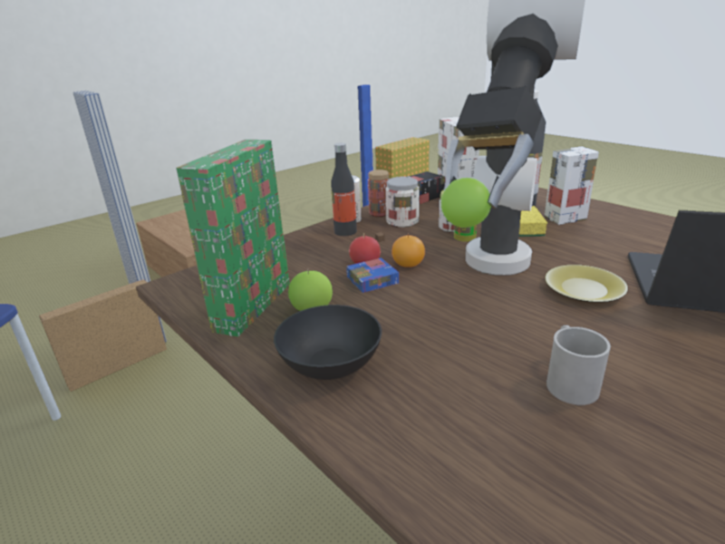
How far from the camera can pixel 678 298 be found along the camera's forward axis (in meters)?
0.890

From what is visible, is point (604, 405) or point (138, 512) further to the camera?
point (138, 512)

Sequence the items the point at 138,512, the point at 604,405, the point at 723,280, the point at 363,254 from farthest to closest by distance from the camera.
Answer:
the point at 138,512
the point at 363,254
the point at 723,280
the point at 604,405

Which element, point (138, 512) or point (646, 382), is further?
point (138, 512)

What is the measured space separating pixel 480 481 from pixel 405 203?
80.9 cm

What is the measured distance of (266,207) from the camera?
920 millimetres

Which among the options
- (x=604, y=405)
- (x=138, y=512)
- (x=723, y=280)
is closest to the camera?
(x=604, y=405)

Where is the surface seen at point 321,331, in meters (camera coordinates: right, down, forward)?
(-0.071, 0.103, 0.847)

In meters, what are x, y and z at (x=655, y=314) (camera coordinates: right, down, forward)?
(0.532, 0.076, 0.889)

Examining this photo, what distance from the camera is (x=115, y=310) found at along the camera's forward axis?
1896 millimetres

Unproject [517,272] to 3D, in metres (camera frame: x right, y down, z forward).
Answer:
(0.329, 0.001, 1.043)

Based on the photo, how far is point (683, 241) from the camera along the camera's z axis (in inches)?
32.15

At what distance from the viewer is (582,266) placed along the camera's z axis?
3.371ft

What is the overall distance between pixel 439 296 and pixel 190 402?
3.999 ft

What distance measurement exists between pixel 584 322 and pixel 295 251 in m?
0.662

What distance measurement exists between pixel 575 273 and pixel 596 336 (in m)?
0.345

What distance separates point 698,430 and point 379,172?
36.93 inches

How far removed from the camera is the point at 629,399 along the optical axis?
0.698 meters

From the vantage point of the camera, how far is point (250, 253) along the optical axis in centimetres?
88.5

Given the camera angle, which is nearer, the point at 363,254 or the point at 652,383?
the point at 652,383

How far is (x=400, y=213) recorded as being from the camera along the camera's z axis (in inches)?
50.56

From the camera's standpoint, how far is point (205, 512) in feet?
4.556

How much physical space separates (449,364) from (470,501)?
0.251 metres
